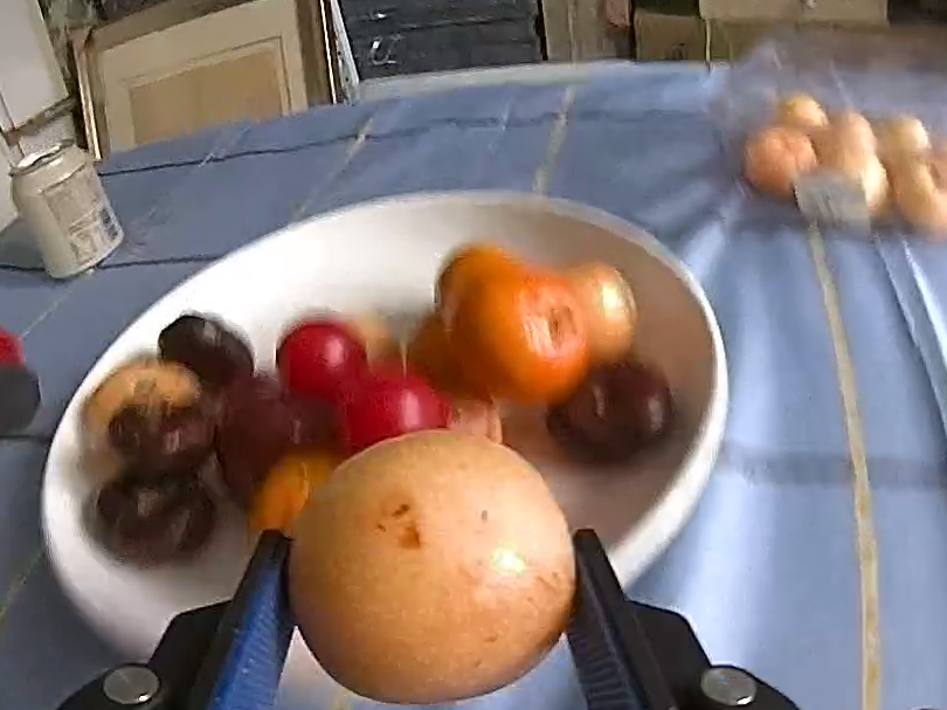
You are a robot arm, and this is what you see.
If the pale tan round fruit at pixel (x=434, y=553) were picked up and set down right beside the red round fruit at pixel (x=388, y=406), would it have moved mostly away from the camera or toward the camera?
away from the camera

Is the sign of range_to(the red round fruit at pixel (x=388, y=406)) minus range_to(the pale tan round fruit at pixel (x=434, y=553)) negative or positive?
positive

